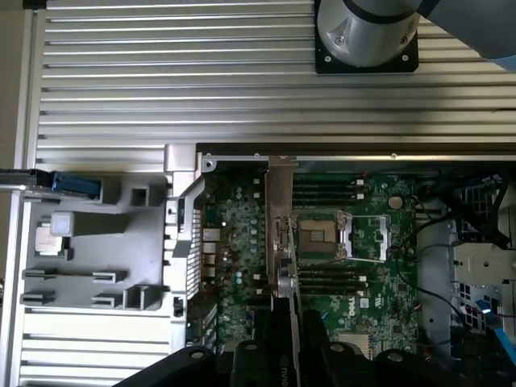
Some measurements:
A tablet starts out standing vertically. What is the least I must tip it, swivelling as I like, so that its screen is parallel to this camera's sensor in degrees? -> About 83°
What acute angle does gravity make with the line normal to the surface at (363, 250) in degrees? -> About 2°
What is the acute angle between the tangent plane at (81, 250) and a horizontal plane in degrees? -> About 1°
